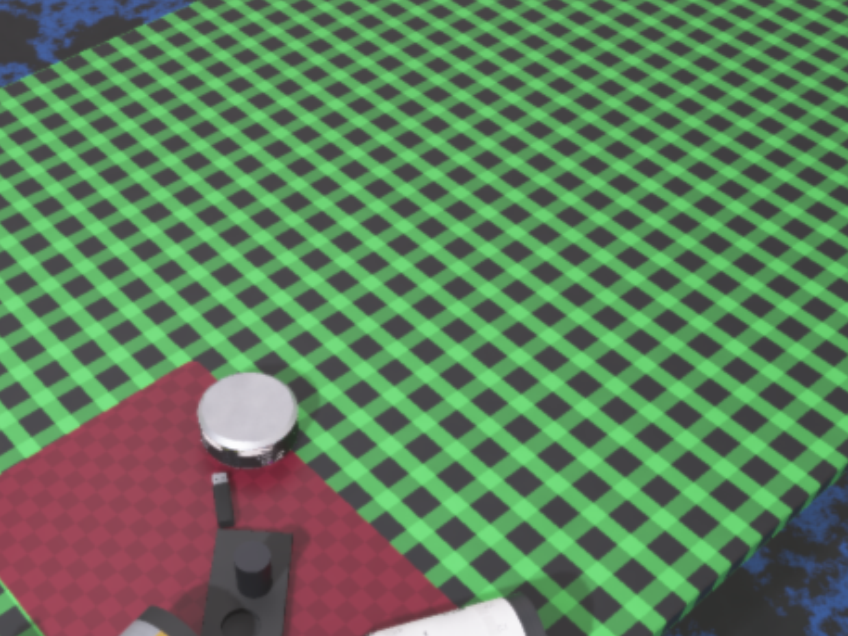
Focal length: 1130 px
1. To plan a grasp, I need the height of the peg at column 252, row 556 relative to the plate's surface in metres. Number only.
0.039
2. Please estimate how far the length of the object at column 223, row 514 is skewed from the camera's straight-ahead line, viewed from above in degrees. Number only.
17
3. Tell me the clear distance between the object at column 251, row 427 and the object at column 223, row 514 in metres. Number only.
0.009
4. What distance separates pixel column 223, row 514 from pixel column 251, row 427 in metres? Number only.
0.078
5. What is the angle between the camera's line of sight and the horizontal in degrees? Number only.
46
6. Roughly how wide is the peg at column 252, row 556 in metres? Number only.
0.028
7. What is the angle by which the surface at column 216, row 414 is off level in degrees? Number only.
0
